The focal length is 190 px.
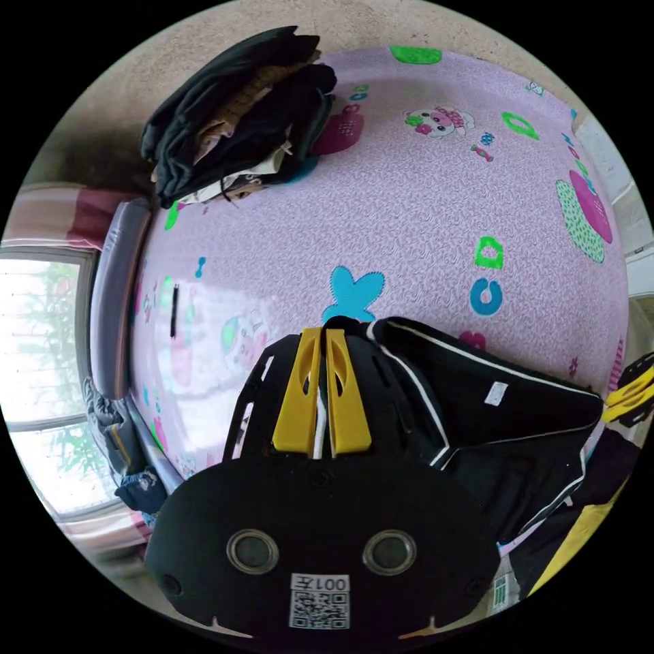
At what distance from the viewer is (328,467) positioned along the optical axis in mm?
49

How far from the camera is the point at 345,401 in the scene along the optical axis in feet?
0.25

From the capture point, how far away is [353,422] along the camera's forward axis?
0.07m

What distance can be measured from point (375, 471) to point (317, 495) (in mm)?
18

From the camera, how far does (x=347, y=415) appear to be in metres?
0.07

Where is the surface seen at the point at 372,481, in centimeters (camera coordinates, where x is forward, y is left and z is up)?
(4.5, -1.3, -4.4)

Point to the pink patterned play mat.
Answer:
(435, 204)

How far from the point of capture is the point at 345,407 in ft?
0.24

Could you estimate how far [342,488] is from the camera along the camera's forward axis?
0.04 metres

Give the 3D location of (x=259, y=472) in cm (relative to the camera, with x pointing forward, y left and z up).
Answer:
(4.6, 2.1, -4.2)

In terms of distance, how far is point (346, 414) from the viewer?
72mm

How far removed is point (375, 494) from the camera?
4.2cm
